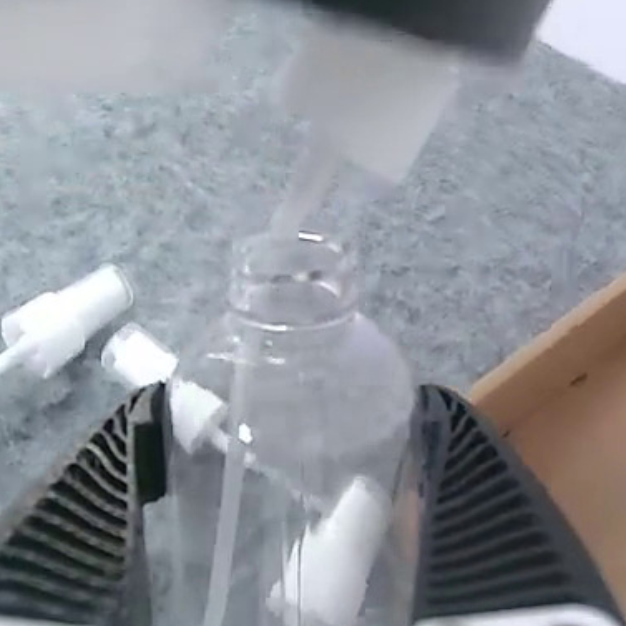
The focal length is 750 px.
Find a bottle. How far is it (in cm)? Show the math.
Pixel: (291, 401)
Edge pixels: (171, 441), (407, 441)
Span in pixels = 407 - 171 = 236 px
Real span ≈ 3.8 cm
Distance from the camera = focal length · real span / span in pixels = 750 · 3.8 / 236 = 12.1 cm
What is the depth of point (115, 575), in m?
0.086
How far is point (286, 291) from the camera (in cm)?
11.7
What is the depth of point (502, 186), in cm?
42.0
